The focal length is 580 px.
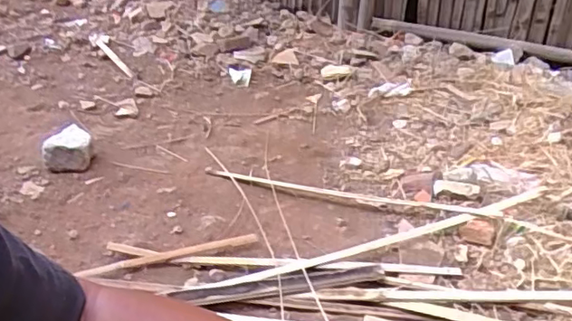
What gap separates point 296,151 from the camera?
1479 millimetres

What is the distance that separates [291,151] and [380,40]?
672 mm

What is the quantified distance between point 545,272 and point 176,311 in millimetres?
894

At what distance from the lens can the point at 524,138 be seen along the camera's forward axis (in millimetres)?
1456

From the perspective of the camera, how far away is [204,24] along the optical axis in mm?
2074

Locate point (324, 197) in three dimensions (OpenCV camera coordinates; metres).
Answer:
(0.087, 0.084, 1.309)

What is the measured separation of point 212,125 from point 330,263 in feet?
2.137

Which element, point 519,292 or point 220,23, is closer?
point 519,292

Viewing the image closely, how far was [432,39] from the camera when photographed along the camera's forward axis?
1.907 m

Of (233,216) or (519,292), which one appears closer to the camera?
(519,292)

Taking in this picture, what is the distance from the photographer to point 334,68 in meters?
1.804

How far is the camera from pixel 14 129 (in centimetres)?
150.2

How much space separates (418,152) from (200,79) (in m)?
0.754

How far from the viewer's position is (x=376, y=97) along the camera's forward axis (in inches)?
65.44

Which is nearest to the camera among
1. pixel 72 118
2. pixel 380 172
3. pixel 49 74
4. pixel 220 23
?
pixel 380 172

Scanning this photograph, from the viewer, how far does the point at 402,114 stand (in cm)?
160.9

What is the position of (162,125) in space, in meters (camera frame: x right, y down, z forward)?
(-0.337, -0.096, 1.584)

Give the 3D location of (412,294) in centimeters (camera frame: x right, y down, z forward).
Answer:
(22.7, 24.1, 104.0)

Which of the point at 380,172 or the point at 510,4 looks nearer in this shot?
the point at 380,172

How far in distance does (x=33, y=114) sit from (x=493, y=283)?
1248 mm

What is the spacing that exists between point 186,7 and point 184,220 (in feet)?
4.003

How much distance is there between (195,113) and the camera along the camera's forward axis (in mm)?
1621

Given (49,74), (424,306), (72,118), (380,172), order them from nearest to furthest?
1. (424,306)
2. (380,172)
3. (72,118)
4. (49,74)
